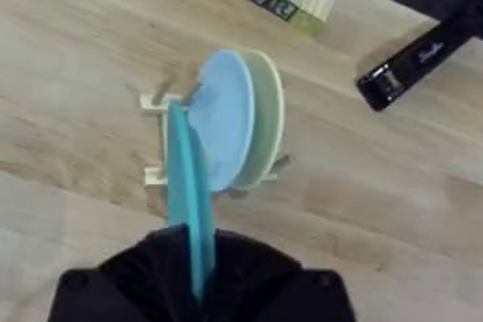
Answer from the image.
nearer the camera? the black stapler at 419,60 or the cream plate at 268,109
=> Looks like the cream plate.
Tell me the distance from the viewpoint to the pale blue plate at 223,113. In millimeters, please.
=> Close to 399 mm.
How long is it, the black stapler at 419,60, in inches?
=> Roughly 5.7 in at its longest.
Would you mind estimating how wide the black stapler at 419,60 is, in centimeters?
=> About 3.4 cm, judging by the image.
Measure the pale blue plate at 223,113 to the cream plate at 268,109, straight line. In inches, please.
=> Roughly 1.5 in.
